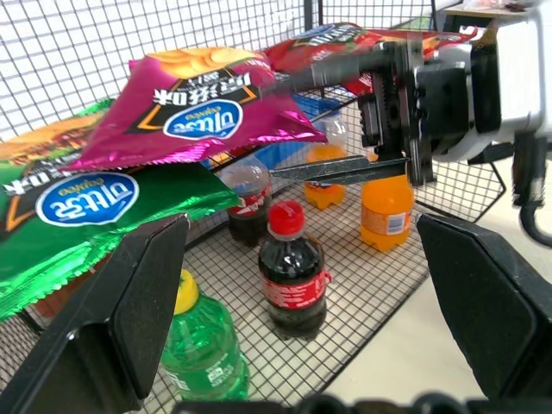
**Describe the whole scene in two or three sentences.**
A wire mesh basket holds shiny snack bags and several drink bottles, including dark, orange and green ones. Black gripper fingers frame the lower corners of the view. Another robotic gripper reaches in from the right, above the bottles.

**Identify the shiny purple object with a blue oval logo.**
It is a bag of snacks.

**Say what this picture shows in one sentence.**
The picture shows robotic grippers at a wire mesh basket containing snack bags and bottled drinks.

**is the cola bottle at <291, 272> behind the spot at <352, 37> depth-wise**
No.

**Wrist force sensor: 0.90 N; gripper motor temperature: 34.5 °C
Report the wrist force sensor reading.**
The wrist force sensor reads 0.90 N.

